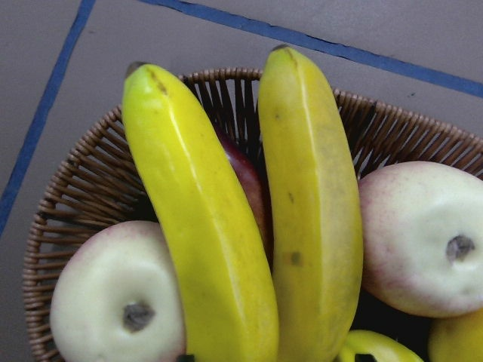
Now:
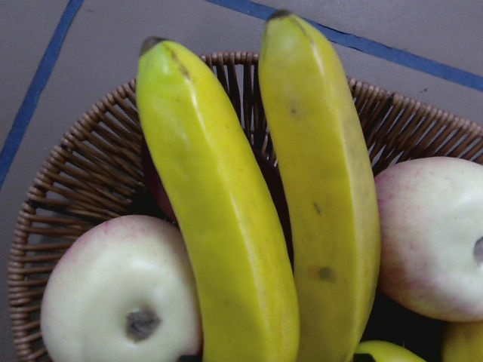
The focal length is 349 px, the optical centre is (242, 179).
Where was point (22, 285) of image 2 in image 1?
[35, 290]
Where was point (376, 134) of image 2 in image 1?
[363, 140]
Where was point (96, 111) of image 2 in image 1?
[99, 127]
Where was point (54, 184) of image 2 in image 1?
[63, 196]
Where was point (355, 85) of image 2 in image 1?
[339, 95]
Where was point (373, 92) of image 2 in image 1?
[356, 101]
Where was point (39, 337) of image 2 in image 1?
[52, 337]
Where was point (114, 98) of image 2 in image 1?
[115, 115]
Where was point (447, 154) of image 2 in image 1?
[432, 157]
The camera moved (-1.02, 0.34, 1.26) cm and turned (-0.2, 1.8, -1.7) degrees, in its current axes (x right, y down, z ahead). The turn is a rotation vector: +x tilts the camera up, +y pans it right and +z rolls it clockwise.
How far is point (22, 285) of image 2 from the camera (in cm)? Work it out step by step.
Match in image 1: (35, 290)
Lens distortion: small
Corrected for the turn = (35, 290) rotated by (0.2, -1.8, 1.7) degrees = (17, 284)
Disparity in x = 17 - 22 = -5 px, too small to triangulate
Depth ~ 17.6 cm
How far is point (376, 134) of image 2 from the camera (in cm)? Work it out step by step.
Match in image 1: (363, 140)
Lens distortion: small
Corrected for the turn = (363, 140) rotated by (0.2, -1.8, 1.7) degrees = (352, 143)
Disparity in x = 352 - 376 = -24 px
Pixels from centre = 352 - 242 = 110 px
Depth = (focal length * move right - pixels from centre * move ahead) / disparity = (349 * (-1.02) - 110 * 1.26) / (-24) = (-355.98 - 138.6) / (-24) = -494.58 / (-24) = 20.6 cm
